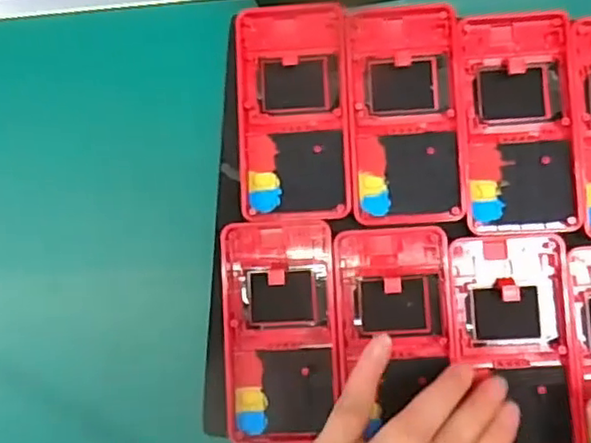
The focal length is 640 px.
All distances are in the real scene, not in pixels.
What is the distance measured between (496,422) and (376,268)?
0.331ft

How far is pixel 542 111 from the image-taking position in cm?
35.8

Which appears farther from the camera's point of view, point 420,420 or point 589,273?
point 589,273

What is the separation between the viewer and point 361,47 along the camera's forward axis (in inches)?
14.59

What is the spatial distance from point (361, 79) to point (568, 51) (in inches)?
4.52

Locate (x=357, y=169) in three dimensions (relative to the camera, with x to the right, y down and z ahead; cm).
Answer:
(3.6, -3.0, 36.0)

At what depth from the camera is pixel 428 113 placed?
0.363 metres

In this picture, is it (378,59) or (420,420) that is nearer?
(420,420)

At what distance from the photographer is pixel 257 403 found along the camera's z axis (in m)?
0.357

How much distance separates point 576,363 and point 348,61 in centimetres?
20.6

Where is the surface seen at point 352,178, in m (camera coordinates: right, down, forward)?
(0.032, -0.024, 0.359)

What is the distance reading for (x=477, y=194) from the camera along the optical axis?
35.2cm

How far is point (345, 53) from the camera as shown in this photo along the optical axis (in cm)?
36.3

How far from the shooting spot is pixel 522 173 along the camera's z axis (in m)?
0.349

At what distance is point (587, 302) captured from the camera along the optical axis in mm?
344

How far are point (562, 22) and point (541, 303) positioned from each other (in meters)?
0.156

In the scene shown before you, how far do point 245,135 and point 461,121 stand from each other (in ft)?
0.402

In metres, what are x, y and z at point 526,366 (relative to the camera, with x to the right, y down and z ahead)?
(0.127, 0.079, 0.346)

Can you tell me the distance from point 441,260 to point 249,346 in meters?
0.117

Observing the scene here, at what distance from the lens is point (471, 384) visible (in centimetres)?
32.1

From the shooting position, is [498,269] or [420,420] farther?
[498,269]
